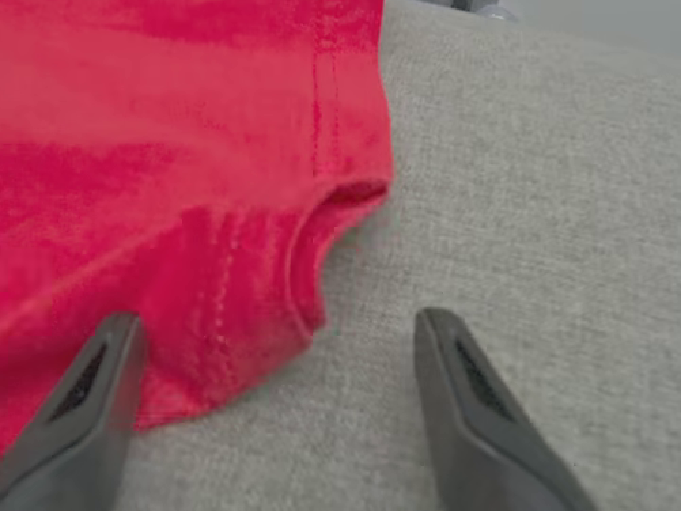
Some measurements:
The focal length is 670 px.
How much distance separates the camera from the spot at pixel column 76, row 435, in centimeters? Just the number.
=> 7.5
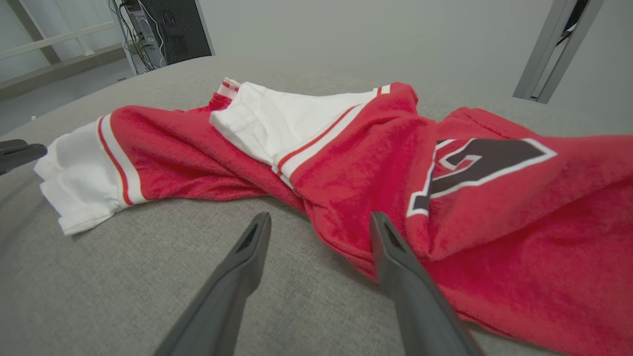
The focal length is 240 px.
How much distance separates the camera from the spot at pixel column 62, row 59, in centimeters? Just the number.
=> 162.5
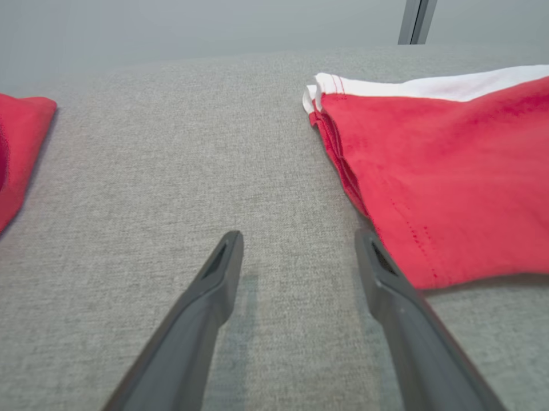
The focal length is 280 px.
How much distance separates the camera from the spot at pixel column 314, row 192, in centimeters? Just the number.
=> 14.5
